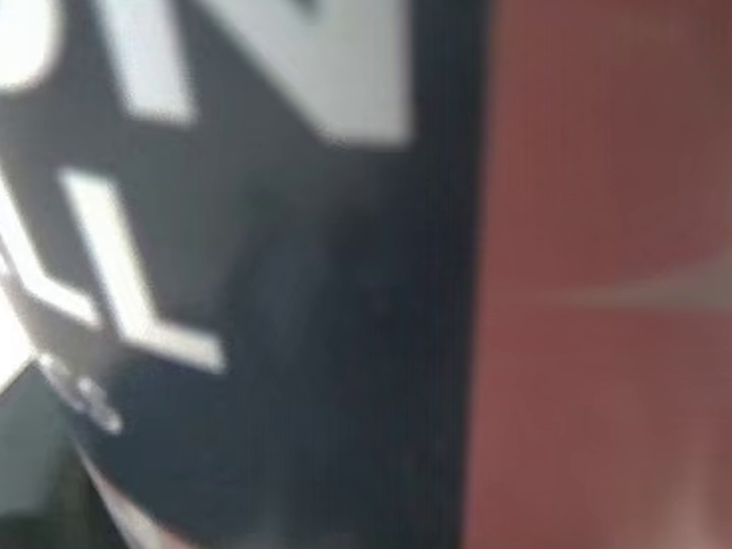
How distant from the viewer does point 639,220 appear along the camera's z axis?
3.9 cm

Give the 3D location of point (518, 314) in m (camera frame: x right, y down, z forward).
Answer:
(0.008, 0.002, 0.042)

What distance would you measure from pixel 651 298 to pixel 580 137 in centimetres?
1.1

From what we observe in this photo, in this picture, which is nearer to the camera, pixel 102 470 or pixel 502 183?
pixel 502 183

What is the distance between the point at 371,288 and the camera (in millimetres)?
42

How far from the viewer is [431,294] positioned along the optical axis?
0.137 feet

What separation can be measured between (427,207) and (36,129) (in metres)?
0.023

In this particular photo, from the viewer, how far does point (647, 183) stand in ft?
0.123

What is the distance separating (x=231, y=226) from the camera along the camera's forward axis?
0.139 feet

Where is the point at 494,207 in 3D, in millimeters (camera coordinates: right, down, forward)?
(6, -3, 39)

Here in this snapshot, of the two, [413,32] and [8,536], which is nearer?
[413,32]

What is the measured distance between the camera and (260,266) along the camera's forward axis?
43 mm

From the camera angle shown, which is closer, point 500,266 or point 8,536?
point 500,266

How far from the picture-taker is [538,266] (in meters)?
0.040

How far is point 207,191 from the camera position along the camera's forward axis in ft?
0.137

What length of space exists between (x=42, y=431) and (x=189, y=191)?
0.034 m

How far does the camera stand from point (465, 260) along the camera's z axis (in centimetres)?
4.0

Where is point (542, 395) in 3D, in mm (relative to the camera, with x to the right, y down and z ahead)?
(10, 7, 45)
